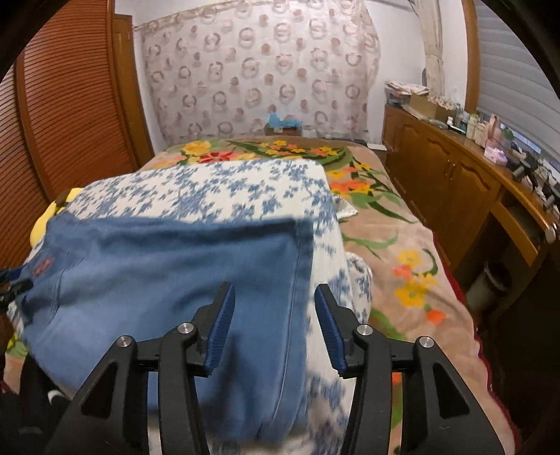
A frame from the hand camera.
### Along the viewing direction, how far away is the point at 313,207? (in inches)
12.2 in

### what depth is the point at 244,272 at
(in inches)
7.2 in

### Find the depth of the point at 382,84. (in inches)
59.2 in

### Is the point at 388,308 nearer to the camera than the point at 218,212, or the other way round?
The point at 218,212

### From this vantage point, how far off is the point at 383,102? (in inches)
64.0 in

